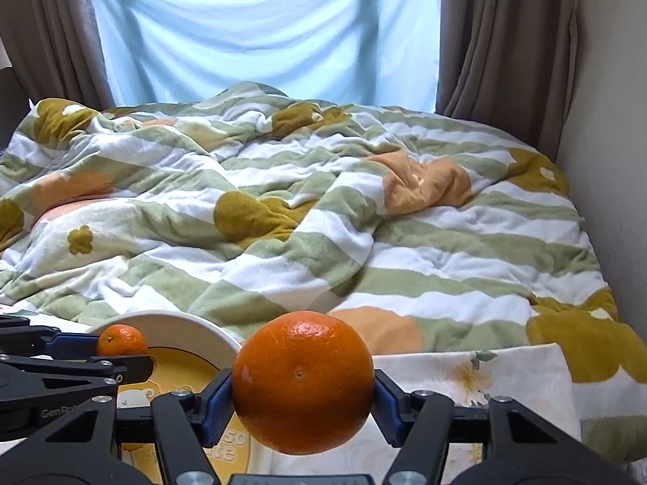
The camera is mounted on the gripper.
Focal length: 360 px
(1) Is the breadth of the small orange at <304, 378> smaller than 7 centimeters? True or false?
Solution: true
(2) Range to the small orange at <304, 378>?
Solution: That's 11.0 centimeters.
